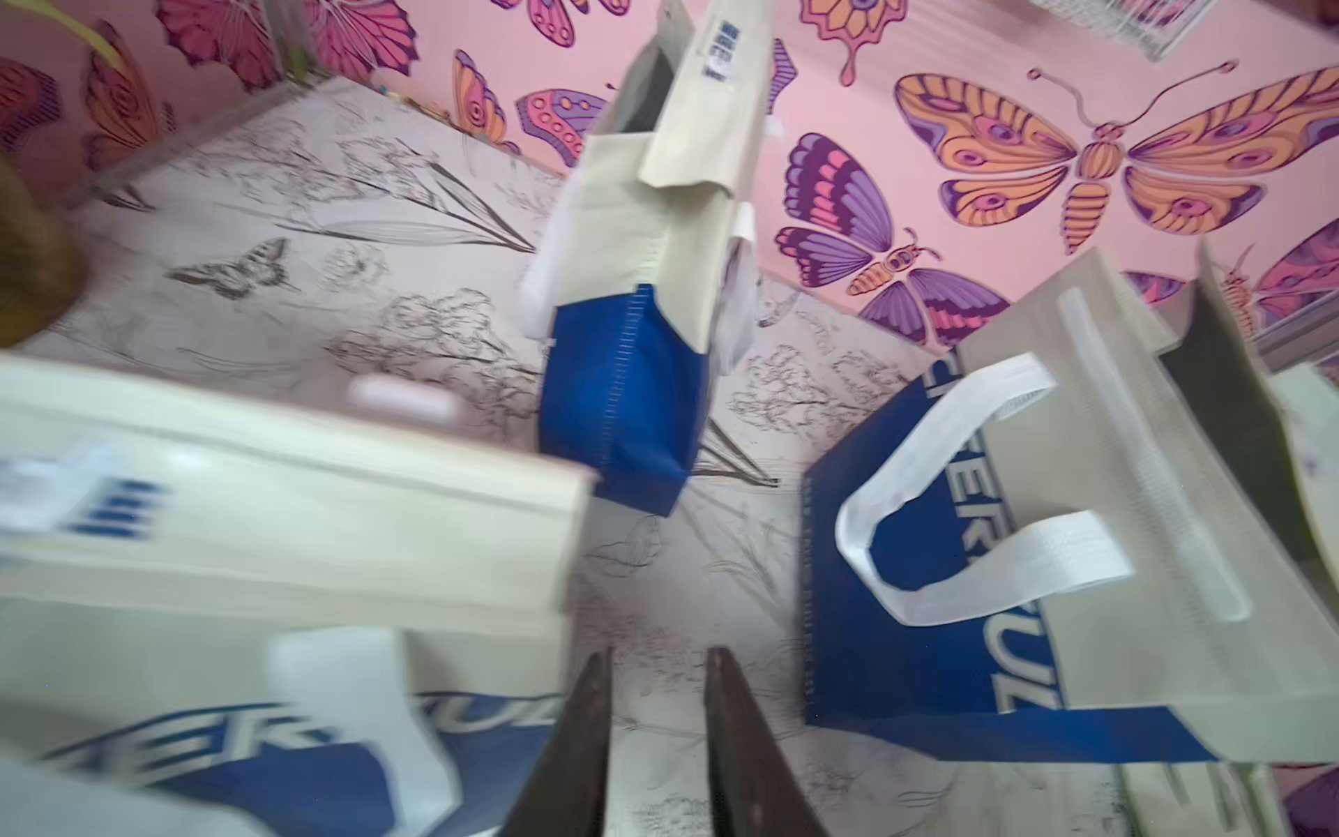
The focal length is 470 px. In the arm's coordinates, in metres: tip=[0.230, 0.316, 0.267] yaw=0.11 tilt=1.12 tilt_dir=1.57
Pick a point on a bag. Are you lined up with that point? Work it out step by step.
Bag: pixel (1076, 608)
Spot straight below the gripper: (566, 752)
Error right in the picture ≈ 0.193 m
Error up in the picture ≈ 0.041 m
Picture right, in the arm's axes = (cos(yaw), sin(yaw)) = (cos(0.11), sin(0.11)) = (0.994, 0.110)
Picture up, in the arm's axes = (-sin(yaw), cos(yaw)) = (-0.110, 0.994)
Move = error right × picture right + error up × picture up = 0.193 × (0.994, 0.110) + 0.041 × (-0.110, 0.994) = (0.187, 0.062) m
Goal = tip + move = (0.230, 0.316) + (0.187, 0.062) = (0.417, 0.378) m
Length of the move = √(0.187² + 0.062²) = 0.197 m
Lined up (within 0.02 m)? 0.197 ≥ 0.02, so no
